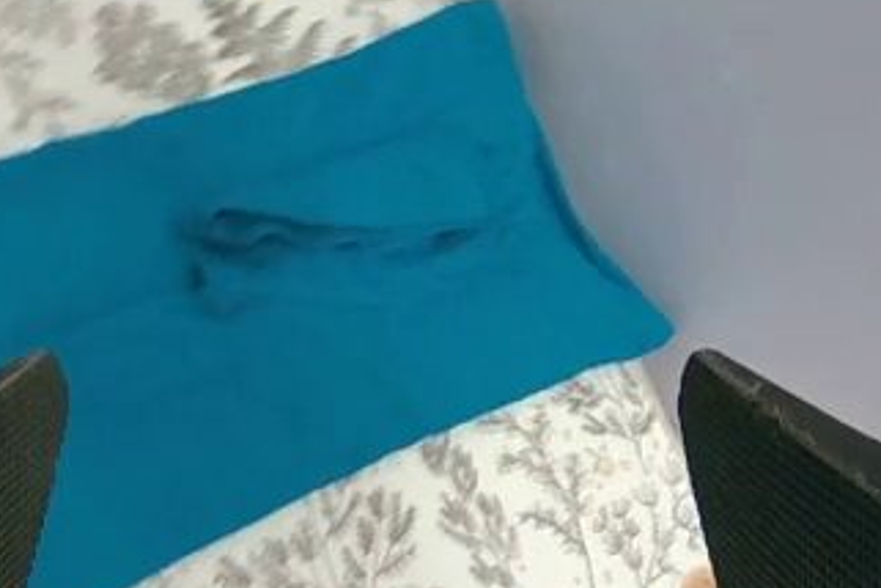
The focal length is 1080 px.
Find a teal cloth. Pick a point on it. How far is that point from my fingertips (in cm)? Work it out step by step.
Where the fingertips would meet: pixel (369, 376), depth ≈ 14.9 cm
Teal cloth: pixel (284, 278), depth ≈ 52.8 cm
Forward = object depth − fingertip depth = 52.8 − 14.9 = 37.9 cm
Right of the fingertips ≈ -4.5 cm
Down from the fingertips ≈ 0.1 cm
Straight-line distance = √(forward² + right² + down²) = √(37.9² + (-4.5)² + 0.1²) = 38.2 cm
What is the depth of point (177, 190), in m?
0.527
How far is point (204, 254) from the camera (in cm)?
51.5
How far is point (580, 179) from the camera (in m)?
0.645
